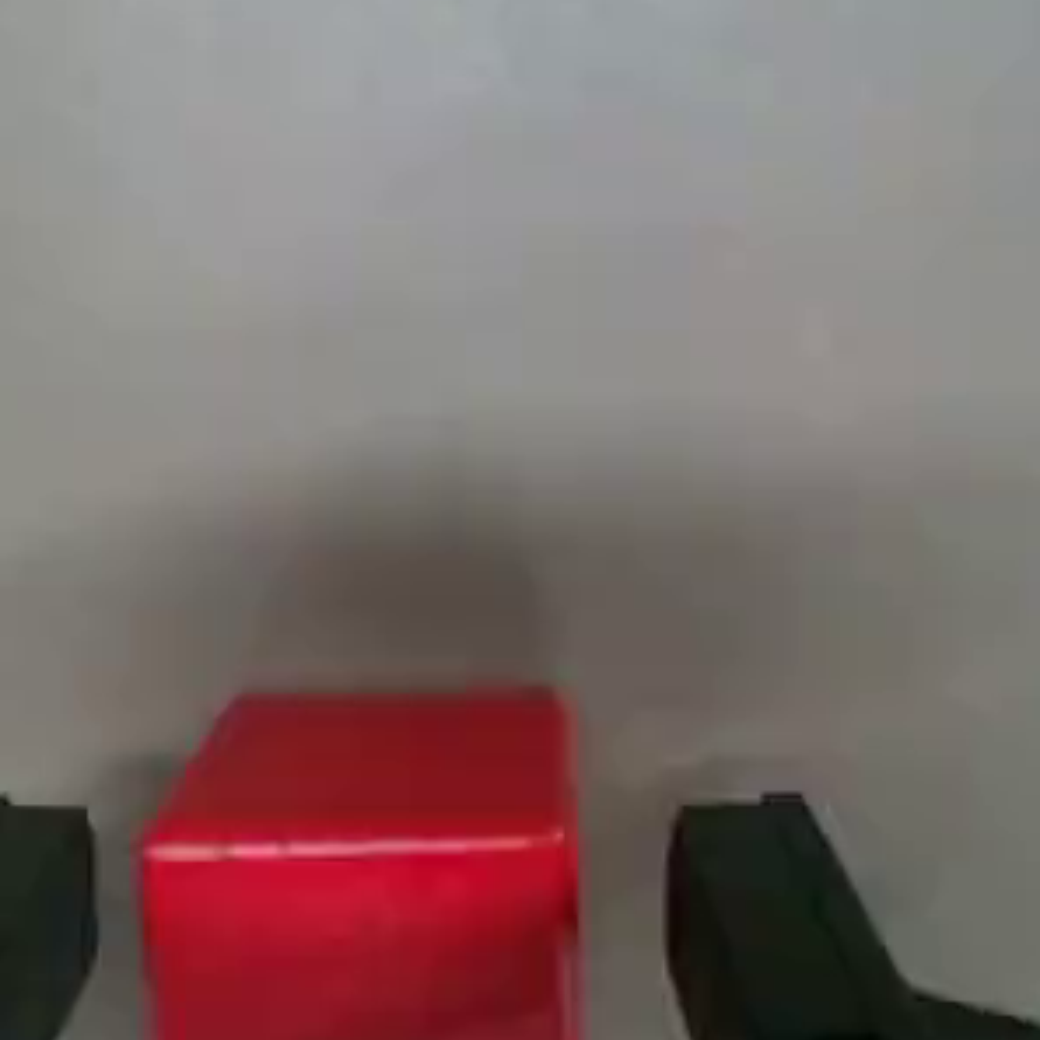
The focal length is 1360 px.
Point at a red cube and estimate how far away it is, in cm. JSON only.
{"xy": [362, 856], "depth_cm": 14.6}
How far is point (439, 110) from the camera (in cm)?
18.7
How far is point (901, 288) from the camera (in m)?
0.187
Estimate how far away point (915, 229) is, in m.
0.186
